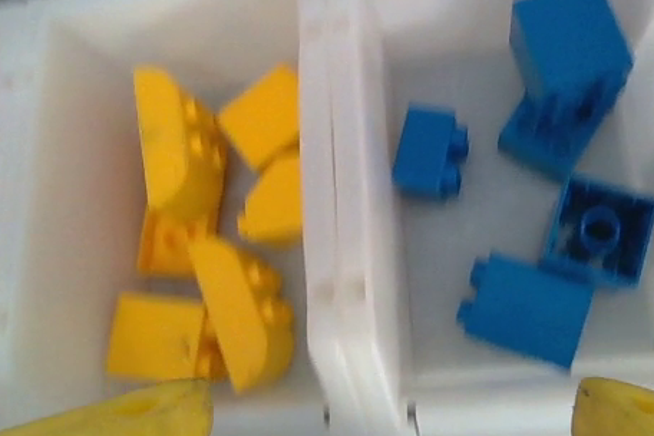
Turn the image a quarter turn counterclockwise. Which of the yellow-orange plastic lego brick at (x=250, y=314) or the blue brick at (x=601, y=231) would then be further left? the blue brick
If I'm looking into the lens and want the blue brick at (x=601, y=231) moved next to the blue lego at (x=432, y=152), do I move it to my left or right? right
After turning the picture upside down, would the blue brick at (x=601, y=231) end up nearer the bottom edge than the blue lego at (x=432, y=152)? no
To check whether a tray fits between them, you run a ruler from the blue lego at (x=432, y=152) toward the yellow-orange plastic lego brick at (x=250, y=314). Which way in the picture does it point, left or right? left
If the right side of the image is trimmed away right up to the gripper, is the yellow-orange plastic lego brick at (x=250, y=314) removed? no
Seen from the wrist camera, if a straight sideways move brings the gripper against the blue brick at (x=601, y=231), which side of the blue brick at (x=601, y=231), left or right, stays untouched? right
